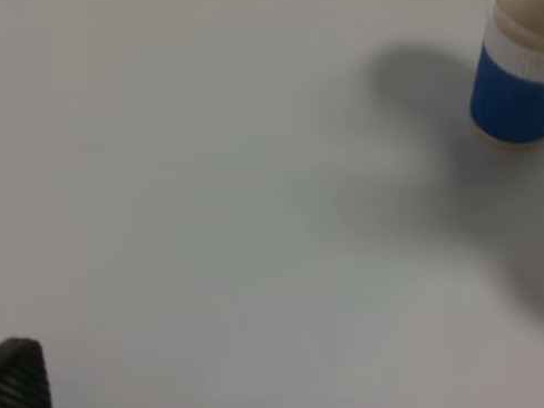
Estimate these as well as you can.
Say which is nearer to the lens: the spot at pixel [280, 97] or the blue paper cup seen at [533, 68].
the blue paper cup seen at [533, 68]
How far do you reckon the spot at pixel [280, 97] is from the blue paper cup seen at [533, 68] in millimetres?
189 mm
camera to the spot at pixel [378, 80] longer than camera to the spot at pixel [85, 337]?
yep
